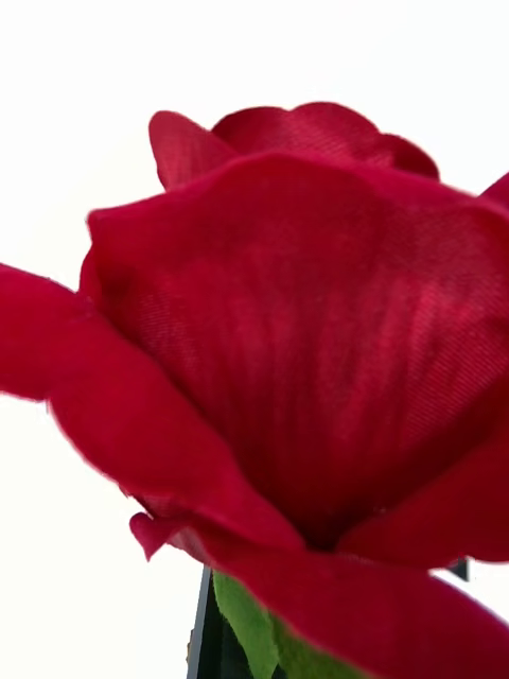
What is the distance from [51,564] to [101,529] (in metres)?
0.028

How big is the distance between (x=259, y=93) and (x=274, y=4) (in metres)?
0.054

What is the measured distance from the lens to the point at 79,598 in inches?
8.18

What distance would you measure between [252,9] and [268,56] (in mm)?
27

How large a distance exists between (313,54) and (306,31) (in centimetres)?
1.4

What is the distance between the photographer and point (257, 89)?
0.237m

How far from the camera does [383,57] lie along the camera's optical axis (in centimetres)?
26.5

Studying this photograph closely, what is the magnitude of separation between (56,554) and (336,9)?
0.346 metres

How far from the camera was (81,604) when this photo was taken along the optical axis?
0.208 meters

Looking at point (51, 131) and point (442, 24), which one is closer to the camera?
point (51, 131)

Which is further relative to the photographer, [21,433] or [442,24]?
[442,24]

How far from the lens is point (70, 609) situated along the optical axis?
0.207 meters

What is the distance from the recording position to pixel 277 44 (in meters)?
0.240

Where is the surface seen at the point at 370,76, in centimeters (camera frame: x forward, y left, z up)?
(26.2, -7.7, 16.8)

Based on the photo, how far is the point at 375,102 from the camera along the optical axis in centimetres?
26.2

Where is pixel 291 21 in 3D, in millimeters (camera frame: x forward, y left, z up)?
(243, -25, 188)

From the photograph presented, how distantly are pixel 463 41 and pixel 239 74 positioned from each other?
17.3cm

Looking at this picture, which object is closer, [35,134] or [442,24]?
[35,134]

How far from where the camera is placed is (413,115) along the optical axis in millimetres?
272

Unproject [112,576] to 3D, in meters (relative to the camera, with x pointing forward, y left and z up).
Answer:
(0.212, 0.070, -0.121)

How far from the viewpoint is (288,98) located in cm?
24.3
